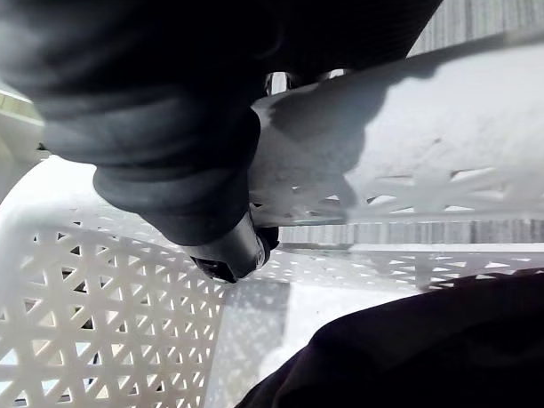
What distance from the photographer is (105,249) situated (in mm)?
156

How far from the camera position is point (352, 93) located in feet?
0.185

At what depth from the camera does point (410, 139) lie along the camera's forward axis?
55 mm

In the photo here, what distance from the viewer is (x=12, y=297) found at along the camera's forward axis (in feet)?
0.395

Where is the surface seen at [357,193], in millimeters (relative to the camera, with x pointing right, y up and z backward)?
(22, 3, -70)

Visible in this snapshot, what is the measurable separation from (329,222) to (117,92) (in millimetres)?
68

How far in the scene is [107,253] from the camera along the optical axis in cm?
15.7

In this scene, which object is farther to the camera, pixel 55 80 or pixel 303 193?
pixel 303 193

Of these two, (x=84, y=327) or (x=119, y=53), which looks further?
(x=84, y=327)

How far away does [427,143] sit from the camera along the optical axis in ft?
0.180

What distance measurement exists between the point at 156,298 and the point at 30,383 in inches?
3.02

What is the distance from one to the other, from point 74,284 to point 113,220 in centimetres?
5.1

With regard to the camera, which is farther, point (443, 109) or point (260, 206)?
point (260, 206)

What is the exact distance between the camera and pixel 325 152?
0.062 metres

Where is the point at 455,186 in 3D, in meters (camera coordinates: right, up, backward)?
(0.042, 0.004, -0.062)

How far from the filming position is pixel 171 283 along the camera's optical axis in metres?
0.202

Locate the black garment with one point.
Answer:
(419, 346)

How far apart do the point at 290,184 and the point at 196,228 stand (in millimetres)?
27
